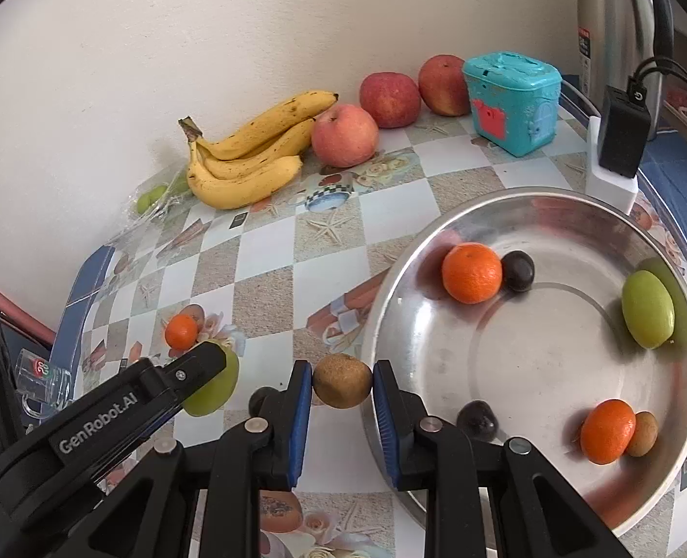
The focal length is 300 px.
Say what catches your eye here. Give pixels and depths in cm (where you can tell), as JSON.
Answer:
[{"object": "green mango", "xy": [647, 310]}, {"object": "charger block", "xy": [624, 129]}, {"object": "glass mug", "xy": [42, 381]}, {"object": "small brown kiwi", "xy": [342, 380], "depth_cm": 11.1}, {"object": "teal toy box", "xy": [513, 102], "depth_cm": 19.1}, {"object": "steel bowl", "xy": [534, 198], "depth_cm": 17.6}]

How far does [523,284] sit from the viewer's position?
169 millimetres

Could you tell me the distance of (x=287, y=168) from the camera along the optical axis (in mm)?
312

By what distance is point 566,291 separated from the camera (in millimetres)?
166

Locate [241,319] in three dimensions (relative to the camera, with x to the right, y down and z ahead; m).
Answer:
(-0.092, 0.036, 0.256)

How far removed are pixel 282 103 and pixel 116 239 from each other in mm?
334

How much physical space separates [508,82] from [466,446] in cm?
25.9

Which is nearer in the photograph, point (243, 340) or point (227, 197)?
point (243, 340)

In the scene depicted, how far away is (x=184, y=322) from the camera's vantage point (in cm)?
25.0

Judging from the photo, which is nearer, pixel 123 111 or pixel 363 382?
pixel 363 382

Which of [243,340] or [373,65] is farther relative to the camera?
[373,65]

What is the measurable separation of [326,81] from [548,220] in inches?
13.30

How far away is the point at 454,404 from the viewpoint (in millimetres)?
160

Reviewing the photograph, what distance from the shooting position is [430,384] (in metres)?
0.17

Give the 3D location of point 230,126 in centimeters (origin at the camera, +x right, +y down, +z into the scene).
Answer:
(-17.4, -23.8, 39.6)

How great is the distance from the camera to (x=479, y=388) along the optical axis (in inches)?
6.28

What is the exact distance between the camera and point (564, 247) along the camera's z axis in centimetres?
17.6

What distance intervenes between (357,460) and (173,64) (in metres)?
0.52
